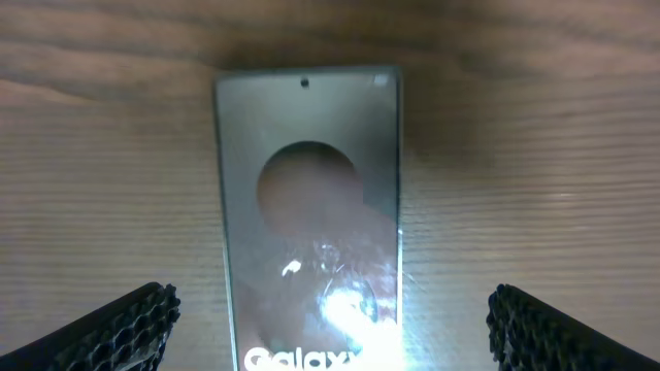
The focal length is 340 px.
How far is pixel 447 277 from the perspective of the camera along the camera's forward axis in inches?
6.15

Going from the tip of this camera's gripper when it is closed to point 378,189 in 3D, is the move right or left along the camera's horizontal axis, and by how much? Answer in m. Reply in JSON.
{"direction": "right", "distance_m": 0.020}

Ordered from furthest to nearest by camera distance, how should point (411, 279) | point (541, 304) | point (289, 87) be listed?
point (411, 279) > point (289, 87) > point (541, 304)

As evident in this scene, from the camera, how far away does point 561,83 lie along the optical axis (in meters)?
0.142

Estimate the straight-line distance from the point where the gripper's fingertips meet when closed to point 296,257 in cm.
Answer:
4.9

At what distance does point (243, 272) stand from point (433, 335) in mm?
95

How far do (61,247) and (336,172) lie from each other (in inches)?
5.30

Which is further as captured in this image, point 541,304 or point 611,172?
point 611,172

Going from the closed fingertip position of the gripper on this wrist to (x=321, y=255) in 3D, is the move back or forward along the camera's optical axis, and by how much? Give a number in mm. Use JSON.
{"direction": "forward", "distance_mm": 47}

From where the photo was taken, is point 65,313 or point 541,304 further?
point 65,313

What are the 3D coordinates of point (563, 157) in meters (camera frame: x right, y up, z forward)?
(0.102, 0.013, 0.147)

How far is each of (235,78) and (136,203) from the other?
7.4 cm

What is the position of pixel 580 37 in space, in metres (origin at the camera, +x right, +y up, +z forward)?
(0.104, 0.063, 0.139)

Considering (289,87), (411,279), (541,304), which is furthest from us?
(411,279)

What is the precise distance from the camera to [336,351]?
151mm

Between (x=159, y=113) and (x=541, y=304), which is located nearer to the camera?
(x=541, y=304)

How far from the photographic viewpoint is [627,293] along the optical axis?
157 mm

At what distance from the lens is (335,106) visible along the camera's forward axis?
133 millimetres

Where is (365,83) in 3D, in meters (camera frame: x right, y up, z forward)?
(0.013, 0.040, 0.132)

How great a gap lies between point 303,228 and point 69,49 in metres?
0.125

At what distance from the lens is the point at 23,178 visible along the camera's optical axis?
0.150m

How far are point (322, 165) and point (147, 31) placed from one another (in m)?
0.093

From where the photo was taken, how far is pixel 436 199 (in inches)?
5.93

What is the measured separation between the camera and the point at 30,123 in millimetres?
146

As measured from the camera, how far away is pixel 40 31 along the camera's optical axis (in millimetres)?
140

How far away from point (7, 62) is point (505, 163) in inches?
8.66

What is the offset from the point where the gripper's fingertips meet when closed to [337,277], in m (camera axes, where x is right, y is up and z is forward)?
(0.003, -0.006, 0.049)
